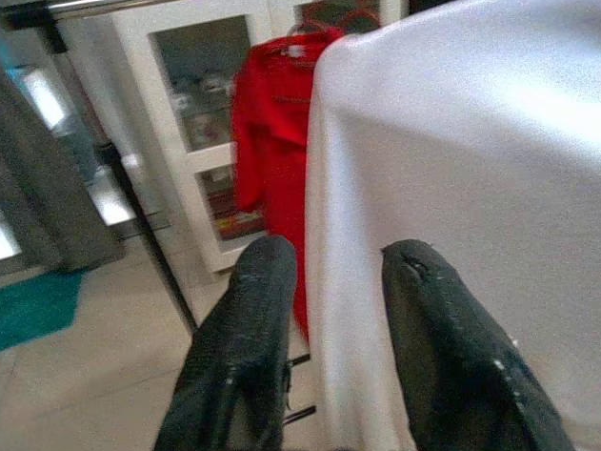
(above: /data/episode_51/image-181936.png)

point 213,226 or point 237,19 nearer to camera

Point 237,19

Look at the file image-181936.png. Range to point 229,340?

Around 6 cm

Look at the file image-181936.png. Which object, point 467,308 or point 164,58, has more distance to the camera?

Point 164,58

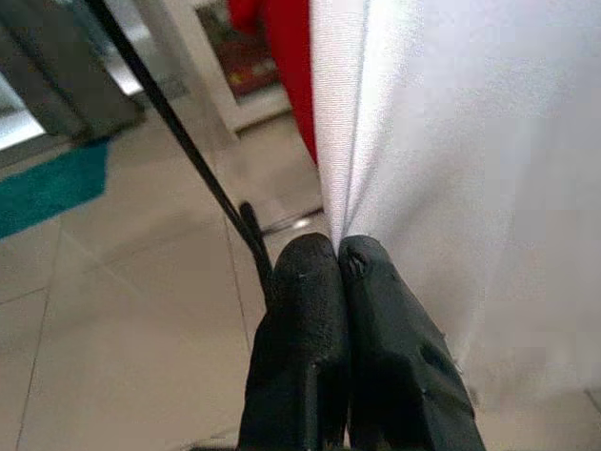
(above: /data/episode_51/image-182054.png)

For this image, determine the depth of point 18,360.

Around 93 cm

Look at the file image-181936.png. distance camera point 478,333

Around 6 cm

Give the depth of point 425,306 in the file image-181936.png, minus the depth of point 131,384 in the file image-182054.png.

-77 cm

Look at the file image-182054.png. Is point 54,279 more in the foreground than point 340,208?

No

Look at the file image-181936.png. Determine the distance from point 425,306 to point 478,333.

Around 1 cm

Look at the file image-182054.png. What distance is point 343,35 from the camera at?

Around 8 cm

